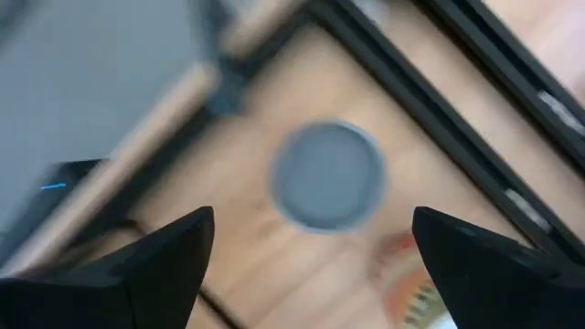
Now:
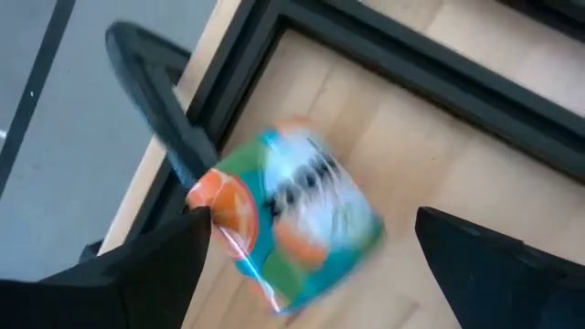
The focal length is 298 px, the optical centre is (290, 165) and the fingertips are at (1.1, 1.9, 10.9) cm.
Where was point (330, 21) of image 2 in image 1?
[342, 21]
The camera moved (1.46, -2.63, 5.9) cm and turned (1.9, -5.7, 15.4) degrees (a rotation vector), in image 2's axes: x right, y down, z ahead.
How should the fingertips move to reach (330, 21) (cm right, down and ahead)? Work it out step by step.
In image 1: (342, 21)
Lens distortion: small
Corrected for the turn = (342, 21) rotated by (-1.9, 5.7, -15.4) degrees = (332, 18)
Parallax in y = 18 - 21 = -3 px, too small to triangulate
Depth ≈ 14.6 cm
Right of the camera = (x - centre x) * depth / focal length = (330 - 290) * 14.6 / 298 = 2.0 cm
Down from the camera = (y - centre y) * depth / focal length = (21 - 165) * 14.6 / 298 = -7.1 cm
From the fingertips = (right, down, depth) - fingertips = (2.0, -7.1, 14.6) - (1.1, 1.9, 10.9) = (0.9, -9.0, 3.7) cm
Between the fingers? no
